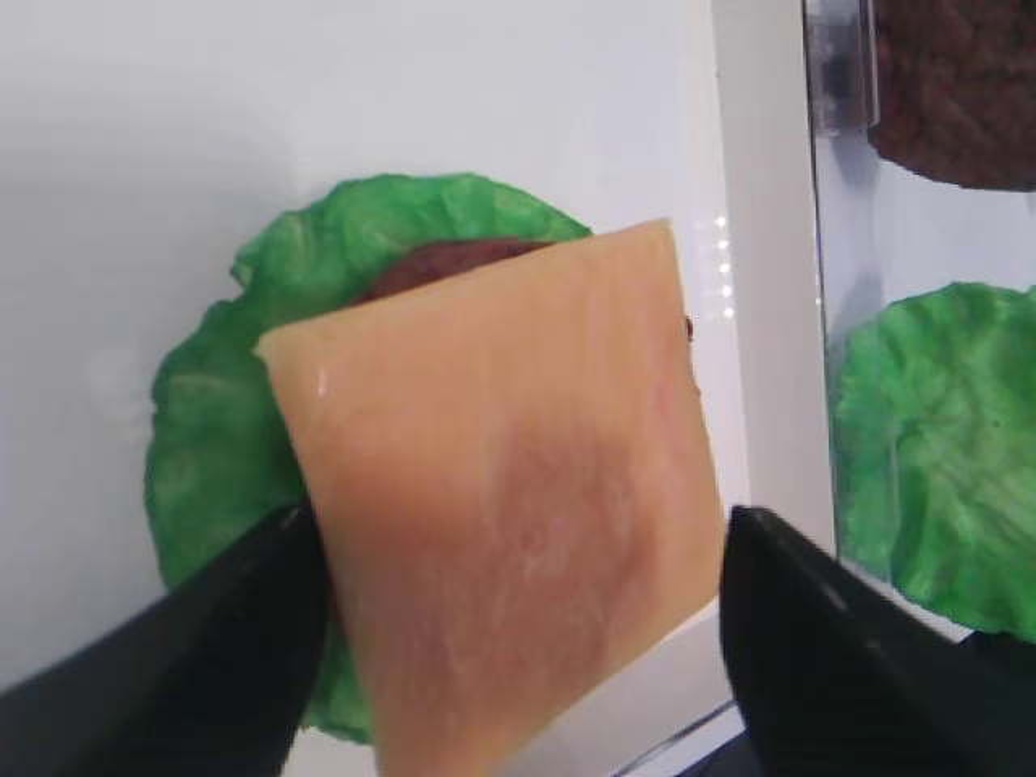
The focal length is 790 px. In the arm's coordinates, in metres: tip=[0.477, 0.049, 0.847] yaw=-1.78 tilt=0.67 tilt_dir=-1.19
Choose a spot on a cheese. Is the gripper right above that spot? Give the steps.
Cheese: at (504, 536)
Going straight down, the gripper lands at: (474, 517)
Offset right in the image ≈ 0.006 m
Offset up in the image ≈ -0.004 m
Image right, in the arm's axes = (cos(yaw), sin(yaw)) = (cos(-1.78), sin(-1.78)) = (-0.208, -0.978)
Image up, in the arm's axes = (-sin(yaw), cos(yaw)) = (0.978, -0.208)
Move = offset right · image right + offset up · image up = 0.006 · (-0.208, -0.978) + (-0.004) · (0.978, -0.208) = (-0.005, -0.005) m
New position = tip + move = (0.477, 0.049) + (-0.005, -0.005) = (0.472, 0.044) m
Distance to move = √((-0.005)² + (-0.005)²) = 0.007 m
Lined up (within 0.02 m)? 0.007 < 0.02, so yes
